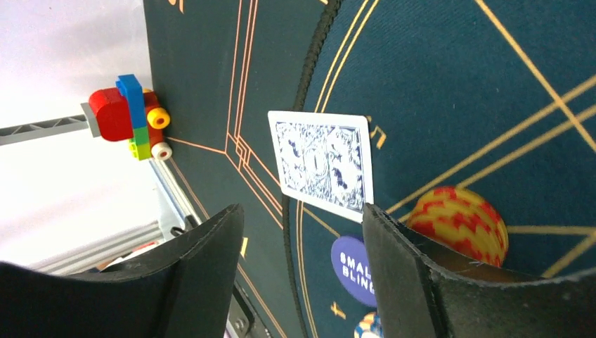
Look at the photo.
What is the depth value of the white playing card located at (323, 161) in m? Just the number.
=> 0.190
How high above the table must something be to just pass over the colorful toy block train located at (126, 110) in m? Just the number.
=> 0.080
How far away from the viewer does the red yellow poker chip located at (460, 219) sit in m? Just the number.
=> 0.115
